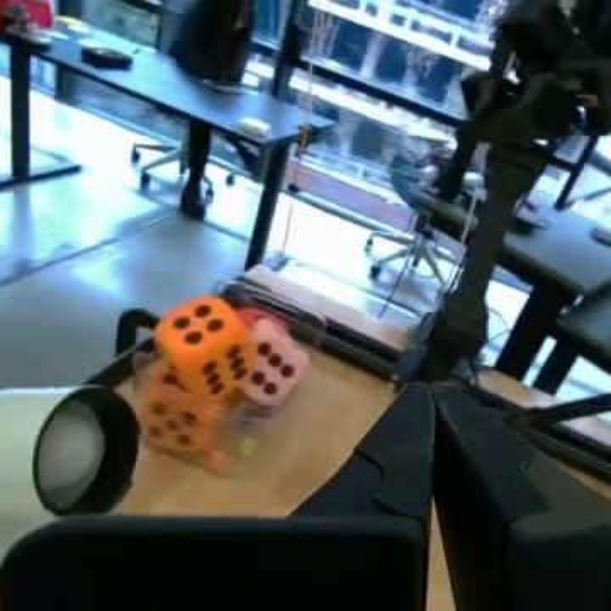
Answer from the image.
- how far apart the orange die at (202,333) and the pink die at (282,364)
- 11.1cm.
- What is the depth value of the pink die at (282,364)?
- 67.8cm.
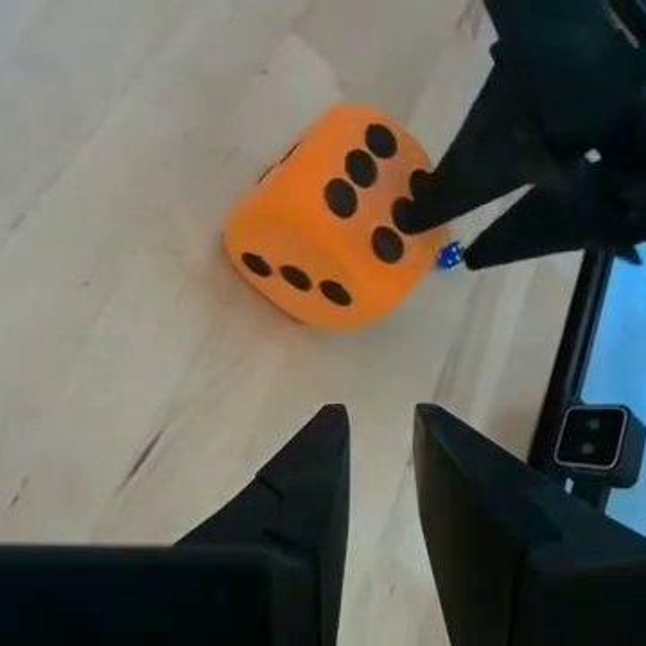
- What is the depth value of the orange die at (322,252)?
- 25.2cm.
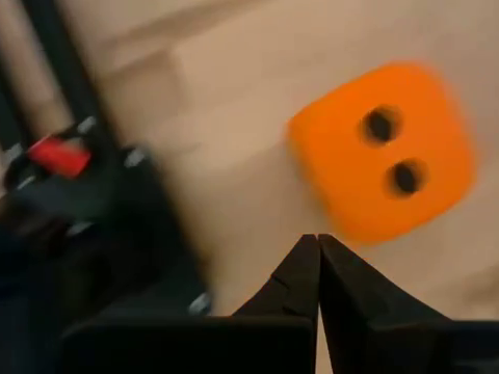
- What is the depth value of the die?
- 15.6cm.
